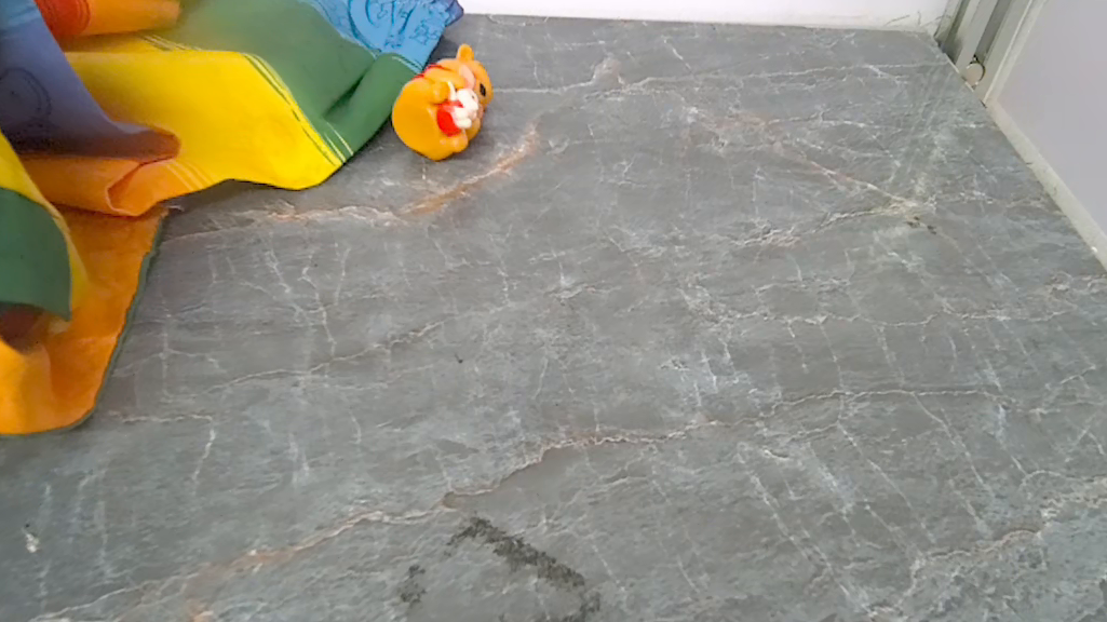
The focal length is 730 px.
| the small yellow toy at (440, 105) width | 0.042 m |
